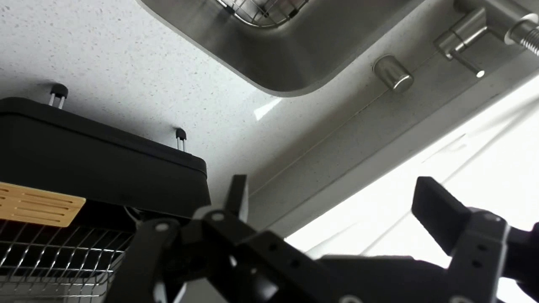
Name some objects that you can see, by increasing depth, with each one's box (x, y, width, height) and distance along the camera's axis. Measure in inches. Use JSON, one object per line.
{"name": "black dish rack", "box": [0, 85, 210, 218], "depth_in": 16.2}
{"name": "metal faucet", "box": [434, 0, 105, 78], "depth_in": 18.3}
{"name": "metal cylindrical cap", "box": [373, 55, 41, 38], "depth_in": 22.4}
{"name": "metal wire basket", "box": [0, 221, 132, 82], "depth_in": 23.9}
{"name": "stainless steel sink", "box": [137, 0, 287, 97], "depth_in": 26.6}

